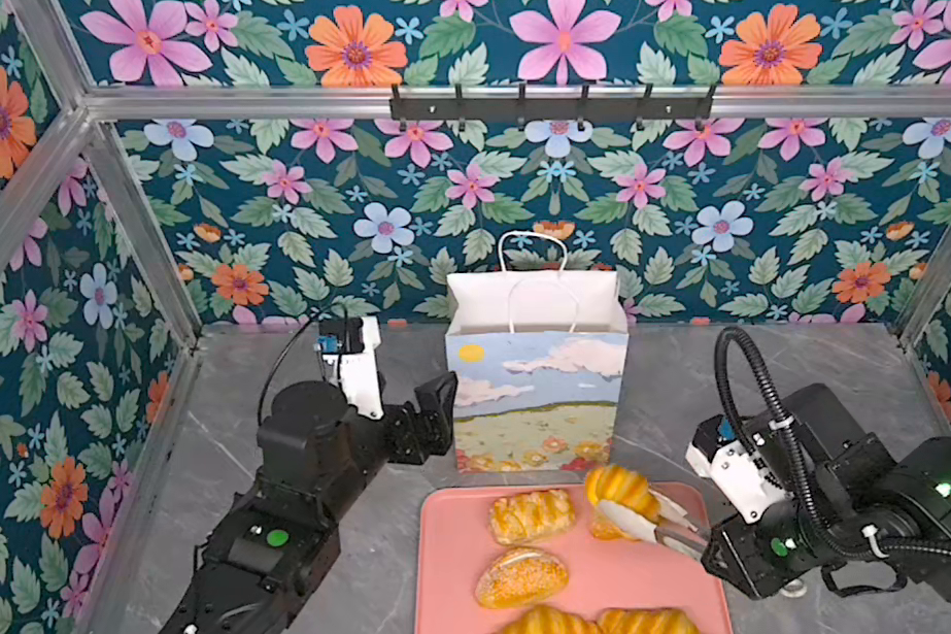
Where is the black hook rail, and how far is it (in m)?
(522, 106), 0.940 m
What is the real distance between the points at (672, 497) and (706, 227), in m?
0.497
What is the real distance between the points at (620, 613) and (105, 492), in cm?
73.0
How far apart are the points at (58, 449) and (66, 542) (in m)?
0.120
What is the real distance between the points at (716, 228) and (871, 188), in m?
0.215
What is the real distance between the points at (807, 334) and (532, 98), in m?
0.608
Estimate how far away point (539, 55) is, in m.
0.918
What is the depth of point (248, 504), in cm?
60.2
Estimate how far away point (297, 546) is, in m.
0.559
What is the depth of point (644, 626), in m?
0.872
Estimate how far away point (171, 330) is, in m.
1.240
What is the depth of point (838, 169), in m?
1.045
